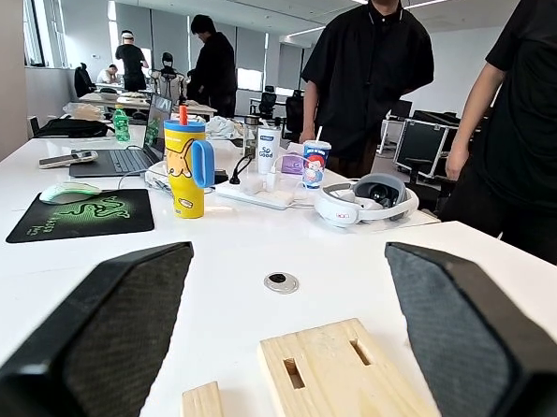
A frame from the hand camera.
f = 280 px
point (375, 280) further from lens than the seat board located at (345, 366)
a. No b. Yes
b.
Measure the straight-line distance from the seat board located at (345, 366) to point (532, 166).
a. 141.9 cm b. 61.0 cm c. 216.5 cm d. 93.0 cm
d.
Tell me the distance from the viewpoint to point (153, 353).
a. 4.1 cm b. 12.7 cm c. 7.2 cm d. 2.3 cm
c.
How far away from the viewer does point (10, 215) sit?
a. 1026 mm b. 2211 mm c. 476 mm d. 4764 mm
c.
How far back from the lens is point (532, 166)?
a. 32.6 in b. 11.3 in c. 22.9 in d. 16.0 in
a.
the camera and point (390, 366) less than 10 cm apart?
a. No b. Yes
a.
